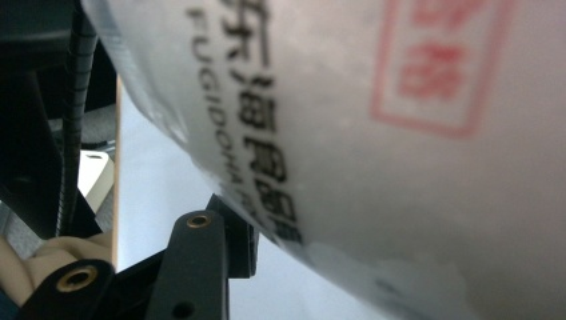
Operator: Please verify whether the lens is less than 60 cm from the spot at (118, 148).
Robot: Yep.
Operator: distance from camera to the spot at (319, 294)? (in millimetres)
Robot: Around 144 mm.
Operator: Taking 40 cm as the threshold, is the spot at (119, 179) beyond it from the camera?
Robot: Nope.
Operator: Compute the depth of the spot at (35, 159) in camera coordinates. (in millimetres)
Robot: Around 256 mm.
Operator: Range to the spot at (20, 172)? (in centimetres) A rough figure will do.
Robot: Around 26 cm.
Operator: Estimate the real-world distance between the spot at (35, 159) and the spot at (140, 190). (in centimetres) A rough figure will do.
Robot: Around 13 cm.
